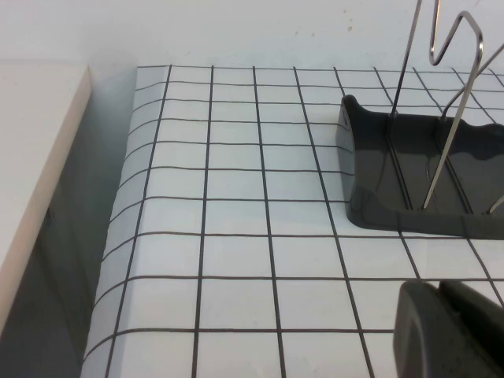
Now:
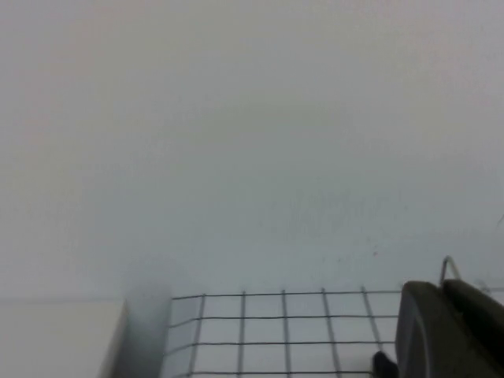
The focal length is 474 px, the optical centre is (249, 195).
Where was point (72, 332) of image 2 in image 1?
[31, 87]
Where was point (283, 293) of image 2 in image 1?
[253, 68]
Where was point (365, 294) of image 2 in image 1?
[337, 72]
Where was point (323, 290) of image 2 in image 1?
[294, 67]
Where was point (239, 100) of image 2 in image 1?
out of view
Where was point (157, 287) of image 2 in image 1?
[121, 53]
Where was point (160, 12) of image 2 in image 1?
out of view
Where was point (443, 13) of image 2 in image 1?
out of view
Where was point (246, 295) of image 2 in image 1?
[215, 68]
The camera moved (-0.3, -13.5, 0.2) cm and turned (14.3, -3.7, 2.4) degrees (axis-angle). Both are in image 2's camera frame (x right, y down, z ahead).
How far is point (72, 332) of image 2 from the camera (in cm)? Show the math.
Match in image 1: (31, 87)
Lens distortion: small
Corrected for the turn = (31, 87) rotated by (-14.3, 3.7, -2.4) degrees = (70, 216)
Parallax in y = 216 - 332 = -116 px
Pixels from centre = 216 - 195 = 21 px
Depth = (focal length * move down - pixels from centre * move ahead) / parallax = (474 * (-13.5) - 21 * 0.2) / (-116) = (-6399 - 4.2) / (-116) = -6403.2 / (-116) = 55.2 cm
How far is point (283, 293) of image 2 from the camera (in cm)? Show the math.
Match in image 1: (253, 68)
Lens distortion: small
Corrected for the turn = (253, 68) rotated by (-14.3, 3.7, -2.4) degrees = (280, 188)
Parallax in y = 188 - 293 = -105 px
Pixels from centre = 188 - 195 = -7 px
Depth = (focal length * move down - pixels from centre * move ahead) / parallax = (474 * (-13.5) - (-7) * 0.2) / (-105) = (-6399 - (-1.4)) / (-105) = -6397.6 / (-105) = 60.9 cm
